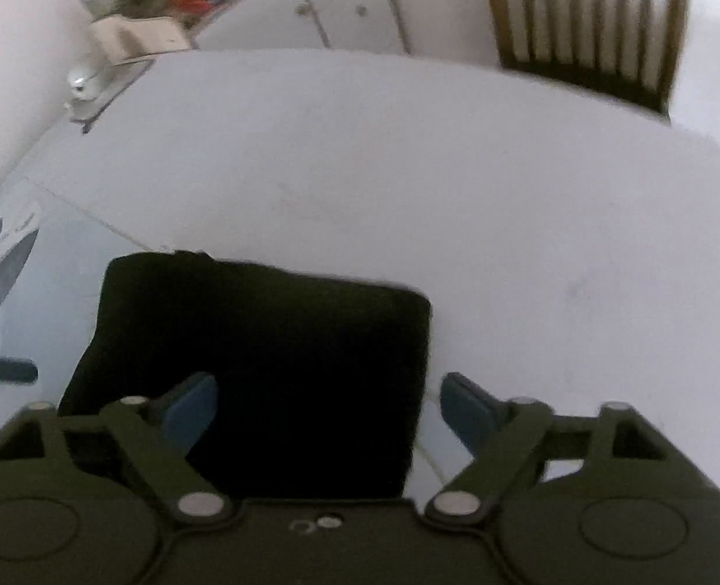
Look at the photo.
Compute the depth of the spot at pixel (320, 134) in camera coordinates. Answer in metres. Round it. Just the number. 0.39
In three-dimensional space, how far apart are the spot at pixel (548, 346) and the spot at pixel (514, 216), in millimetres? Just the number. 98
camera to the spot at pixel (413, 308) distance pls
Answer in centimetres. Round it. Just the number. 27
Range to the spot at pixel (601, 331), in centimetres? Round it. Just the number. 23
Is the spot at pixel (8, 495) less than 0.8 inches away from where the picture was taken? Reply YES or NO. NO.
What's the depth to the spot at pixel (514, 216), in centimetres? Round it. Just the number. 29
